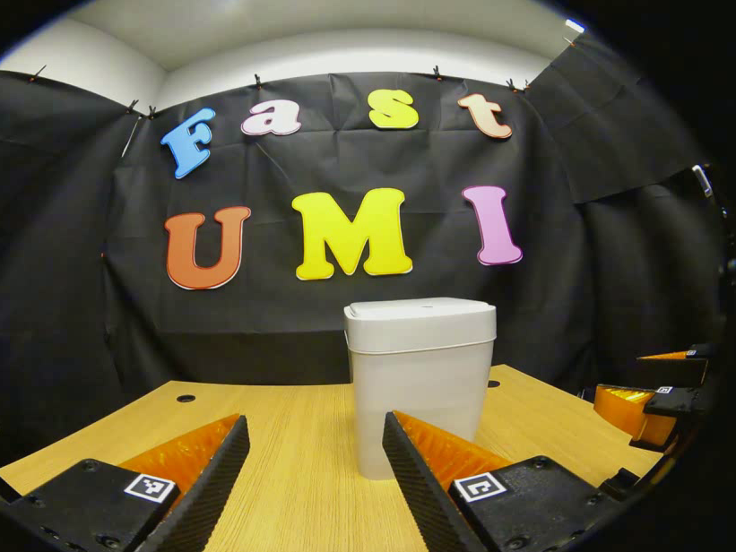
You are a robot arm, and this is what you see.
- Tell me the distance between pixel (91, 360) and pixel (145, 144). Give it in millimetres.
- 879 millimetres
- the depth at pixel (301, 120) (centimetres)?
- 83.3 centimetres
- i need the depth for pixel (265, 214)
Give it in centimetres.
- 78.6 centimetres
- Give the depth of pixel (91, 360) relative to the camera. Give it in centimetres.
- 50.7 centimetres
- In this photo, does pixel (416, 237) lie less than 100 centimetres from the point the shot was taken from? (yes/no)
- yes
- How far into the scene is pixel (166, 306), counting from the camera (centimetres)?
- 69.6 centimetres
